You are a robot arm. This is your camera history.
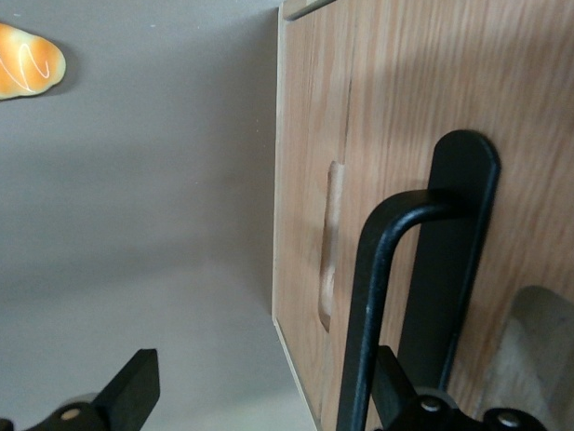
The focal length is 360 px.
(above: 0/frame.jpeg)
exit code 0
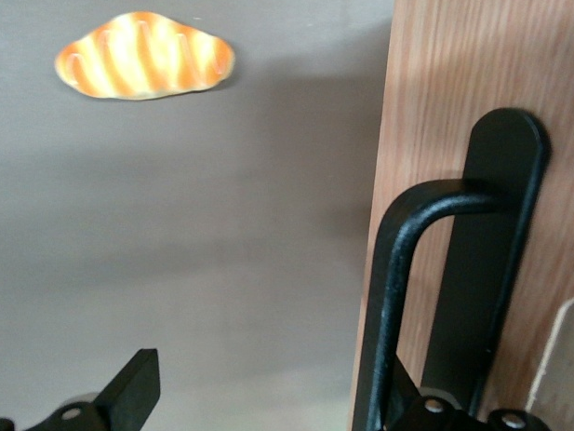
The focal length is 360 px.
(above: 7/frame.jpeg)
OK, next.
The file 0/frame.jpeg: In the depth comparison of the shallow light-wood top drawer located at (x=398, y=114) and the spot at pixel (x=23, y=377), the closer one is the shallow light-wood top drawer located at (x=398, y=114).
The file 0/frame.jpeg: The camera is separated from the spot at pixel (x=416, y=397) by 108 millimetres.
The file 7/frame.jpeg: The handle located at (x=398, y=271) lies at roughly 109 millimetres from the camera.
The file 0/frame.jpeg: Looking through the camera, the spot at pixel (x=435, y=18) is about 128 millimetres away.
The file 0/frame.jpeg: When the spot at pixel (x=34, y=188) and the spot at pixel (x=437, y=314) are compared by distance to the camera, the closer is the spot at pixel (x=437, y=314).
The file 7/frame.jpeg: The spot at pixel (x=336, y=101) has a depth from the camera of 345 millimetres.
